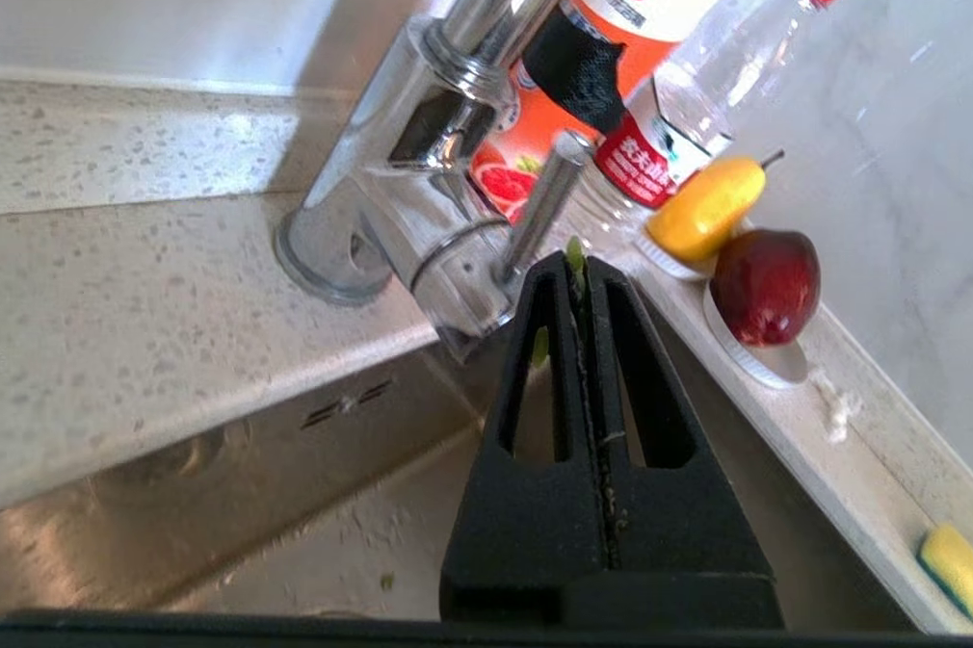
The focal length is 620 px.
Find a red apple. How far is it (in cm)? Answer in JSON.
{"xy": [765, 286], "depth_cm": 45.1}
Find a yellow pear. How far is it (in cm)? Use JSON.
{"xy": [706, 208], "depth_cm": 47.8}
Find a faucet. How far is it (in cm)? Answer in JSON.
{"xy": [439, 146], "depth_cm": 21.8}
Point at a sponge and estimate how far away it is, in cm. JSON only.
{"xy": [972, 581], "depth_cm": 42.6}
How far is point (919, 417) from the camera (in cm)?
49.2
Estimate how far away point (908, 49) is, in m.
0.439
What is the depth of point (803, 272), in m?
0.449
